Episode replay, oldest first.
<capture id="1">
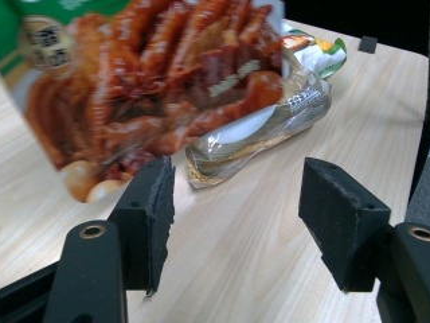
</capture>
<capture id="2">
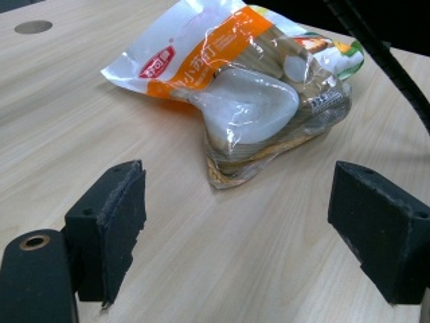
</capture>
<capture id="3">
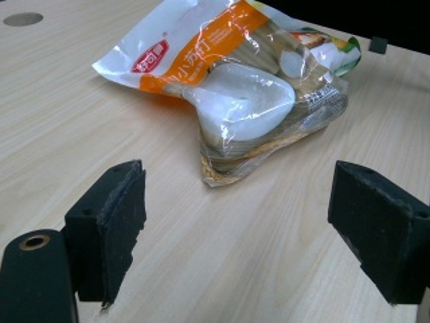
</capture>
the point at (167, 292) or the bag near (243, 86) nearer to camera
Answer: point at (167, 292)
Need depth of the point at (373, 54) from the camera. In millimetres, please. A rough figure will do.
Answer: 377
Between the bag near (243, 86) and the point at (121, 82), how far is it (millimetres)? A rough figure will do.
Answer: 122
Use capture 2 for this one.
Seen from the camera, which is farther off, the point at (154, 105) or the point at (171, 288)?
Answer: point at (154, 105)
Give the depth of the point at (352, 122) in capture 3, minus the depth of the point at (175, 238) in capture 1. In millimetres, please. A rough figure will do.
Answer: 82
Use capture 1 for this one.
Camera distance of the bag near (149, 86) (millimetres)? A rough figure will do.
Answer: 168
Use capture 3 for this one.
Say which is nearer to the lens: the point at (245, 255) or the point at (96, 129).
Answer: point at (245, 255)
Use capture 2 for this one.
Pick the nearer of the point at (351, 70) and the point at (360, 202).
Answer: point at (360, 202)
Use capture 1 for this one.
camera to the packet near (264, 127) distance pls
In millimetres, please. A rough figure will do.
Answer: 233
